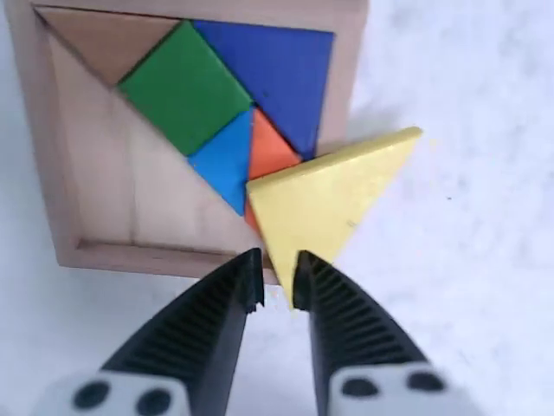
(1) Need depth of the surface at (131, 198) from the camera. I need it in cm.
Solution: 17.5 cm.
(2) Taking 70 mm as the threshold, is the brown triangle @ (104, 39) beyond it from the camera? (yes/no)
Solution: Yes.
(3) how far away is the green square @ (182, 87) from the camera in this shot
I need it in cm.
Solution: 14.7 cm.
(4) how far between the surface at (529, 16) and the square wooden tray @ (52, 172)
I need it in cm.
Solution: 19.0 cm.
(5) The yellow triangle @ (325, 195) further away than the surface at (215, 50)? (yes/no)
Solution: Yes.
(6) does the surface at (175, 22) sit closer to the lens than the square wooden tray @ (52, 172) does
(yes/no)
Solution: Yes.
